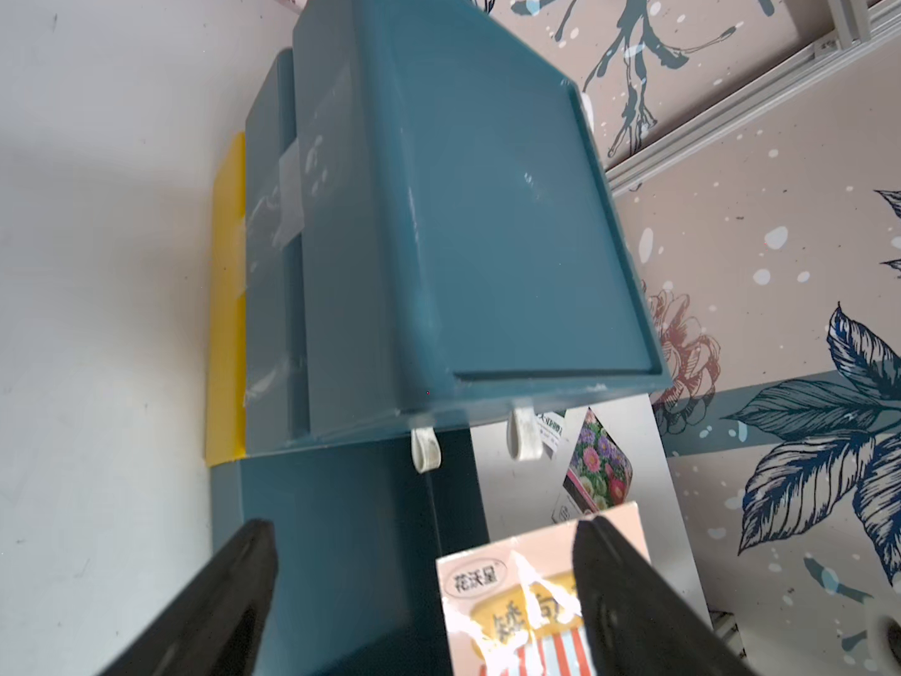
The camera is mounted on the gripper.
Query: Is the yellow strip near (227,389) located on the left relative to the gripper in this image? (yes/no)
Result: yes
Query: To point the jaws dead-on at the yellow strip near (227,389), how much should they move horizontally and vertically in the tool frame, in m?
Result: The gripper should go 0.119 m to the left and 0.072 m down.
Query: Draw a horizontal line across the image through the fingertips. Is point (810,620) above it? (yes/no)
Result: No.
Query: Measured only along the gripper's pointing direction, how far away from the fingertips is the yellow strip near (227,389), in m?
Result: It's 0.137 m.
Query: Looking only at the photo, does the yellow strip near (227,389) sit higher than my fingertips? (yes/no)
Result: Yes.
